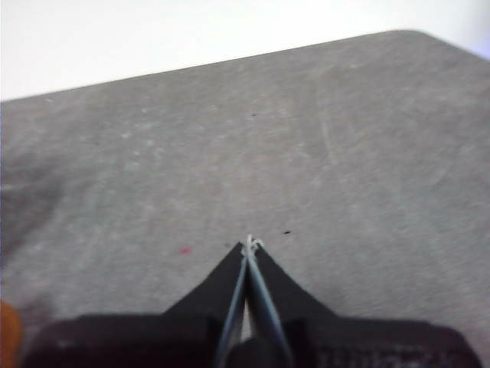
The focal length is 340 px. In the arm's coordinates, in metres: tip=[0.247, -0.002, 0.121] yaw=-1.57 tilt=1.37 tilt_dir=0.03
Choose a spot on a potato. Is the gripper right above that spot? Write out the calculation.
Potato: at (8, 333)
Where the gripper would land: below the picture
Error right in the picture ~ -0.178 m
Error up in the picture ~ 0.041 m
Picture right, in the arm's axes = (cos(yaw), sin(yaw)) = (cos(-1.57), sin(-1.57)) = (0.001, -1.000)
Picture up, in the arm's axes = (-sin(yaw), cos(yaw)) = (1.000, 0.001)
Move = error right * picture right + error up * picture up = -0.178 * (0.001, -1.000) + 0.041 * (1.000, 0.001) = (0.041, 0.178) m
Target = tip + move = (0.247, -0.002) + (0.041, 0.178) = (0.288, 0.176) m
Length of the move = sqrt(0.041**2 + 0.178**2) = 0.183 m
Lined up (within 0.02 m)? 0.183 >= 0.02, so no
